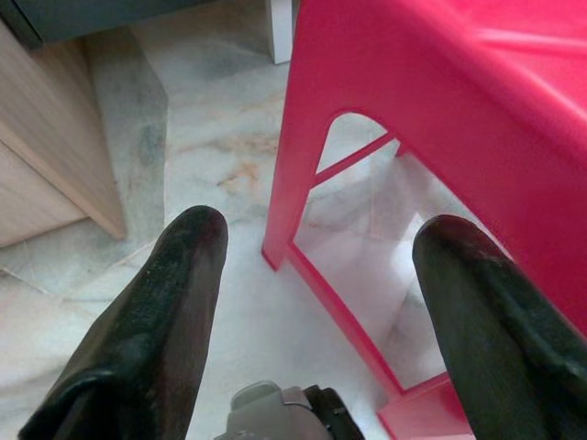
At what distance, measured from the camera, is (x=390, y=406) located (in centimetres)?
42.4

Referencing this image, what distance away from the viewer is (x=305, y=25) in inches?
8.13

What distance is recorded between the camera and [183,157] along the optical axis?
0.66 m

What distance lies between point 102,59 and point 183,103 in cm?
23.4

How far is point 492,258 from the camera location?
0.241ft

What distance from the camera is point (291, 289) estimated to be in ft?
1.82

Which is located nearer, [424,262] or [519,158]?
[424,262]

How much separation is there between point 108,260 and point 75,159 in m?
0.17

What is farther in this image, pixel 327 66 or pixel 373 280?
pixel 373 280

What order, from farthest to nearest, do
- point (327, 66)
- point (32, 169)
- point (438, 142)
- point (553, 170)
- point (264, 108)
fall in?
point (264, 108) → point (32, 169) → point (327, 66) → point (438, 142) → point (553, 170)

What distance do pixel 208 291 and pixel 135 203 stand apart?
0.59m

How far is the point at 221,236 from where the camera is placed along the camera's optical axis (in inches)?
3.85

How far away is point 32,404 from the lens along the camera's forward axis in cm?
49.0

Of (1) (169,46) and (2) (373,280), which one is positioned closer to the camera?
(2) (373,280)

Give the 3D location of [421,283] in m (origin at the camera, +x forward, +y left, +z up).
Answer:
(0.101, -0.034, -0.019)

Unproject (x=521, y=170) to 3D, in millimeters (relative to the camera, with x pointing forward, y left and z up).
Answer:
(143, -88, 17)

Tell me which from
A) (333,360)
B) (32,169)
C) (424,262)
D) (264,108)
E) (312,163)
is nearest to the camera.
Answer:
(424,262)

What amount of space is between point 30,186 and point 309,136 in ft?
1.12

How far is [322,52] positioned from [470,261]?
168mm

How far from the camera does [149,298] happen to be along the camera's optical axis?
6.1cm

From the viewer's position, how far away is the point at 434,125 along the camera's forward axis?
0.553 feet

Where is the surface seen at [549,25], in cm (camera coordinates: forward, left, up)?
(14.5, -10.0, 7.4)

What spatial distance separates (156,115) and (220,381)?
49.1cm
